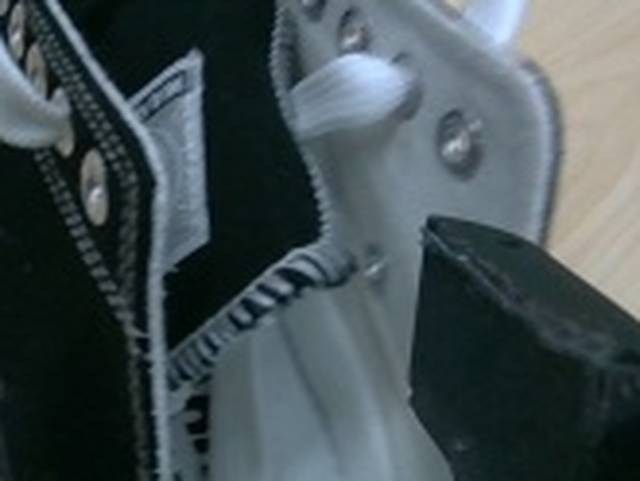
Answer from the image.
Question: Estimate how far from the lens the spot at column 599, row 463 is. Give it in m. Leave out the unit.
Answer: 0.076

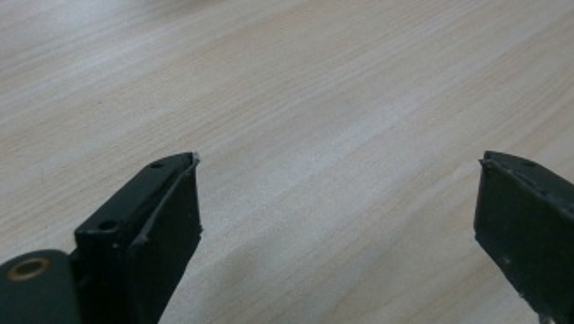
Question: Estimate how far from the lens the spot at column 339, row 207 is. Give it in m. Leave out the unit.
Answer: 0.135

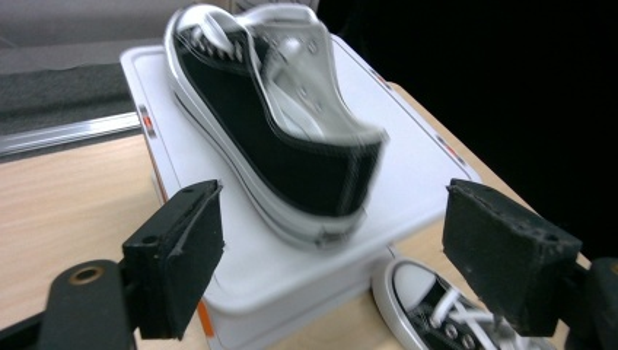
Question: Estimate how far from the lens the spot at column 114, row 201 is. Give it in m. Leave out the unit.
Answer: 0.369

